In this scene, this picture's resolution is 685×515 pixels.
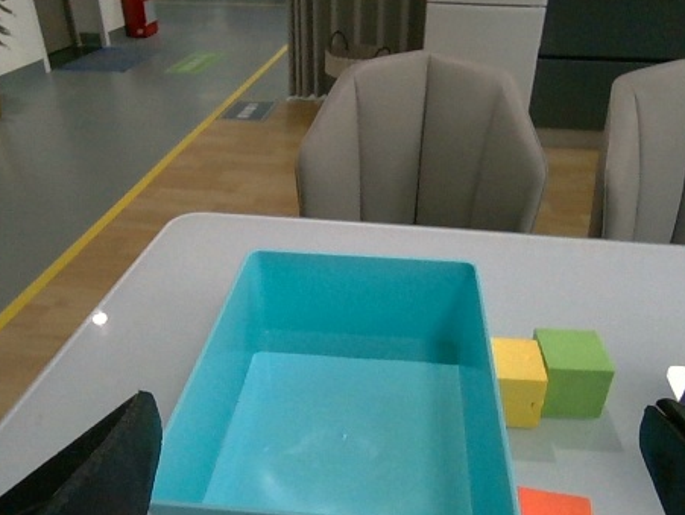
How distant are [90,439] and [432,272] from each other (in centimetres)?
55.8

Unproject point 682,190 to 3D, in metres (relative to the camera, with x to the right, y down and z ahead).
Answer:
(0.581, -0.114, 1.037)

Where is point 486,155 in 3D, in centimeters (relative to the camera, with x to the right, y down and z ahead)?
(24.0, -16.8, 101.9)

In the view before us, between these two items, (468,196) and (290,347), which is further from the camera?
(468,196)

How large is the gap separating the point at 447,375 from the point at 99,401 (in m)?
0.352

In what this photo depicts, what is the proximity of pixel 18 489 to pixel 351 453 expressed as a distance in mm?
485

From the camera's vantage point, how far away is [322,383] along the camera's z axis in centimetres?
61.4

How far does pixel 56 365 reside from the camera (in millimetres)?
644

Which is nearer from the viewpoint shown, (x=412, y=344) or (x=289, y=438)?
(x=289, y=438)

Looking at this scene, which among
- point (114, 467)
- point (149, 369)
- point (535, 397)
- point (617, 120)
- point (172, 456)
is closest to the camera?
point (114, 467)

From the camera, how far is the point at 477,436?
496 mm

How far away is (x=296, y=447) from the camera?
541mm

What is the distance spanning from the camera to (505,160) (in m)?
1.007

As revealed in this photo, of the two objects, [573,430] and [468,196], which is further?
[468,196]

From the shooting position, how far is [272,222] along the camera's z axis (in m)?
0.960

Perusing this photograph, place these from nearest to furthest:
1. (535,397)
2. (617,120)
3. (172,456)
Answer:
(172,456) < (535,397) < (617,120)

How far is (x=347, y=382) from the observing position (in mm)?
616

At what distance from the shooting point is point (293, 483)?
19.86 inches

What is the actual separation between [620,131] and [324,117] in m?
0.488

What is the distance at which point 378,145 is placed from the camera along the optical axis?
3.444 feet

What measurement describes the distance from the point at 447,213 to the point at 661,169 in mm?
360

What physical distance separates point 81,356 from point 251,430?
0.231 metres

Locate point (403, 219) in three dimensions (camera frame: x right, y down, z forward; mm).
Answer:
(110, -68, 1103)
